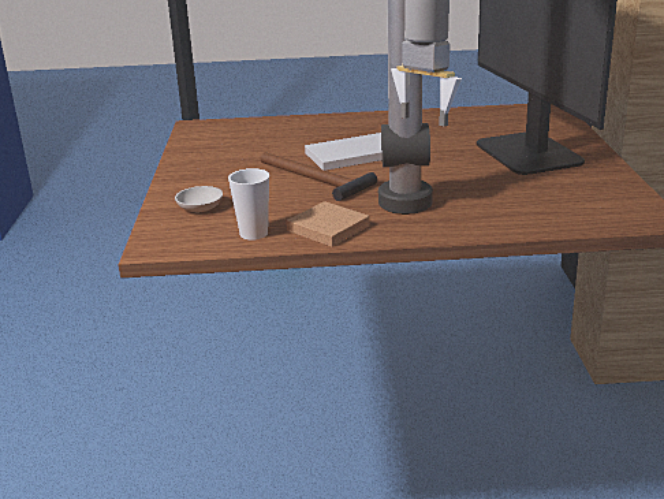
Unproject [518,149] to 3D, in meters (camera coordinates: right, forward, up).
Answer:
(0.418, 1.844, 0.224)

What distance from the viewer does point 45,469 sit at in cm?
224.8

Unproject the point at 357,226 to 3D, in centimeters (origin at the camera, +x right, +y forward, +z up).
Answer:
(4.6, 151.5, 4.3)

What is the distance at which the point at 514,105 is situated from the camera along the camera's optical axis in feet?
7.079

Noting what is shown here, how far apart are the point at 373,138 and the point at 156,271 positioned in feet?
2.215

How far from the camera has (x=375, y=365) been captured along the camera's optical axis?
260.6cm

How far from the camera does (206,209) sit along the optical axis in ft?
5.306

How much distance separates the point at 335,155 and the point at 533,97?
1.480 ft

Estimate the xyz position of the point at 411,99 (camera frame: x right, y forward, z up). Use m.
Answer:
(0.146, 1.504, 0.275)

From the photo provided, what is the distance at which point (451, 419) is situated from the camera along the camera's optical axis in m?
2.361

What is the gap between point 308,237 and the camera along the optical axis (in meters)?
1.509

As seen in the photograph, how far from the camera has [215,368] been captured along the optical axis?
8.624ft

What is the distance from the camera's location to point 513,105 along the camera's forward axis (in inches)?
84.96

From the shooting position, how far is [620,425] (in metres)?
2.305

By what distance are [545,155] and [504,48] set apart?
0.867 feet
